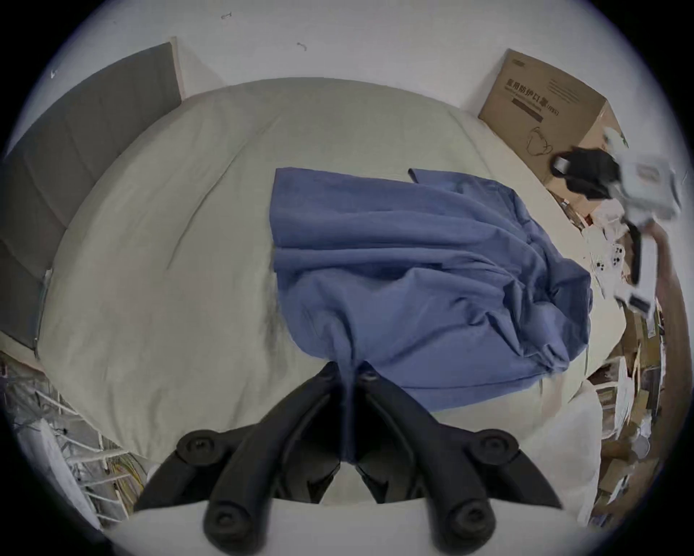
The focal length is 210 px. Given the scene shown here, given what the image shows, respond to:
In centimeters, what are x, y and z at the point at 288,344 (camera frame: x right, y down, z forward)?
(-4.6, 5.1, 15.2)

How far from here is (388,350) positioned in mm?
151

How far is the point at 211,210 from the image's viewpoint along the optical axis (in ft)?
0.659

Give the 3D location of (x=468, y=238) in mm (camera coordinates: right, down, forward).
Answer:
(135, -45, 201)

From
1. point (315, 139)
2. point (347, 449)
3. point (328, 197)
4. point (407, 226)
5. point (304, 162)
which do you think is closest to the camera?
point (347, 449)

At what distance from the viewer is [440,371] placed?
0.151 meters

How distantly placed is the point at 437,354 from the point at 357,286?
0.089 m

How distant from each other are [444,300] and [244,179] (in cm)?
27.9

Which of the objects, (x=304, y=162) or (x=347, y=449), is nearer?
(x=347, y=449)

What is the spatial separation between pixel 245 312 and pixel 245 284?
0.026m

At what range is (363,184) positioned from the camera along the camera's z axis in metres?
0.234

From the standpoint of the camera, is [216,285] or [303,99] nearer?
[216,285]

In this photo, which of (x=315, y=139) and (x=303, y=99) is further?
(x=303, y=99)

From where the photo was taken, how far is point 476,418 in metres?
0.142

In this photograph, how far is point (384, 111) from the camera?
418 mm

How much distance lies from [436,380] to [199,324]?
207mm

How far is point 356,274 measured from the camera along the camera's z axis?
179mm

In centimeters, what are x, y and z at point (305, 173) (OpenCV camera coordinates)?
(-5.4, -13.8, 24.2)

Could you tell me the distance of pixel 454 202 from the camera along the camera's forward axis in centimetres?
22.9

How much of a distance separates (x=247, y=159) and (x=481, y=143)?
0.635 meters

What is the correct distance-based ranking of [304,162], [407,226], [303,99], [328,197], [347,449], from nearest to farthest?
[347,449] → [407,226] → [328,197] → [304,162] → [303,99]

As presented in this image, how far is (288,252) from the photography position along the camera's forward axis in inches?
7.07

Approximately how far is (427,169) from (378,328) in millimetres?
270
